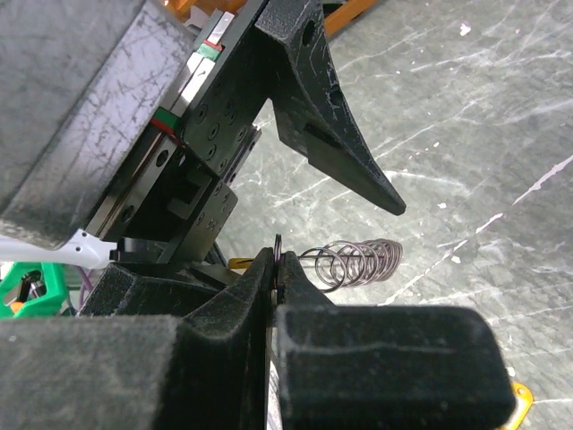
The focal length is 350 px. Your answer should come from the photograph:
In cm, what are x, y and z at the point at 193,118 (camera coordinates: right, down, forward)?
(-3.3, -3.1, 11.7)

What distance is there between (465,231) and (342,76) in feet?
0.84

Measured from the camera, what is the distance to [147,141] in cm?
11.2

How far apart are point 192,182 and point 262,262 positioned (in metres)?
0.05

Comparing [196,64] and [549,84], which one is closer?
[196,64]

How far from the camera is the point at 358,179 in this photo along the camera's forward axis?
0.573 ft

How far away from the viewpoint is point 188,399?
1.46 inches

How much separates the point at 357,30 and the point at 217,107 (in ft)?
1.38

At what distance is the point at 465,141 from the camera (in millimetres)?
377

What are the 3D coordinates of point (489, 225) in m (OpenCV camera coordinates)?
(0.198, 0.013, 0.352)

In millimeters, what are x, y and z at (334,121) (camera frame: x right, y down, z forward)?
(17, -37, 143)

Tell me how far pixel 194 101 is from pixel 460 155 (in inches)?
13.37

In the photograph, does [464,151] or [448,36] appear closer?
[464,151]

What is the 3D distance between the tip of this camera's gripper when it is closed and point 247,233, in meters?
0.38

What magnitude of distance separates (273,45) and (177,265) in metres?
0.10

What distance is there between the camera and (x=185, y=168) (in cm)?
14.4

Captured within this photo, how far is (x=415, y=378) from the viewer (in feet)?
0.10

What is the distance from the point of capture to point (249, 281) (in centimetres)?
10.4

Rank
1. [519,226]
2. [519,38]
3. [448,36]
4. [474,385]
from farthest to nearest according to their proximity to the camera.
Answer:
[448,36] → [519,38] → [519,226] → [474,385]

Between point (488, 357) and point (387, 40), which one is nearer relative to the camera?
point (488, 357)

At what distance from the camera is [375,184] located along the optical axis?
17.1 centimetres

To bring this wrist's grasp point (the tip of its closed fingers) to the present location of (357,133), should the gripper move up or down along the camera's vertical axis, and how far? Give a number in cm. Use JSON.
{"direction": "up", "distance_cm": 5.2}

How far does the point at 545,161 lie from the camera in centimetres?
33.5

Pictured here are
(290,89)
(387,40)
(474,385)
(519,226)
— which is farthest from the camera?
(387,40)

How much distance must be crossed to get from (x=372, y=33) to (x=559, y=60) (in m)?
0.21

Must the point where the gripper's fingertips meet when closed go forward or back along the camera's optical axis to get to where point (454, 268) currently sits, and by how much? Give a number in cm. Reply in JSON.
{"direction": "forward", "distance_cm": 21.3}

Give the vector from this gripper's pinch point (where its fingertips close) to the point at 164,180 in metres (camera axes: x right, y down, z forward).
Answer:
(-0.046, -0.029, -0.015)
